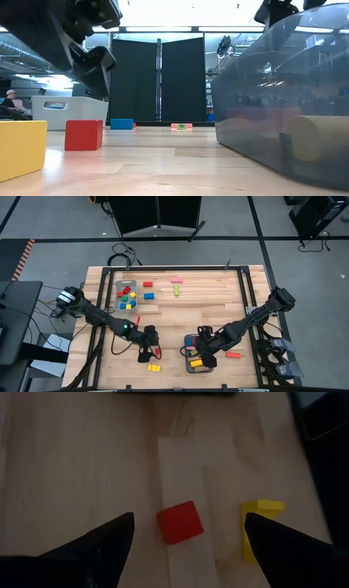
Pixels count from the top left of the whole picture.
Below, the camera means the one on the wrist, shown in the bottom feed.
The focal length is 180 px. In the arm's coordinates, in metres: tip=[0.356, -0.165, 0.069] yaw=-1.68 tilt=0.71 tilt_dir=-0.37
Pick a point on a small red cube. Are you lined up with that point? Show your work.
Small red cube: pixel (180, 521)
Spot straight below the gripper: (177, 530)
Offset right in the image ≈ 0.002 m
Offset up in the image ≈ 0.007 m
Image right, in the arm's axes = (cos(yaw), sin(yaw)) = (cos(-1.68), sin(-1.68)) = (-0.109, -0.994)
Image up, in the arm's axes = (-sin(yaw), cos(yaw)) = (0.994, -0.109)
Move = offset right * image right + offset up * image up = 0.002 * (-0.109, -0.994) + 0.007 * (0.994, -0.109) = (0.007, -0.003) m
Goal = tip + move = (0.356, -0.165) + (0.007, -0.003) = (0.363, -0.168) m
Distance to move = sqrt(0.007^2 + (-0.003)^2) = 0.008 m
Lined up (within 0.02 m)? 0.008 < 0.02, so yes
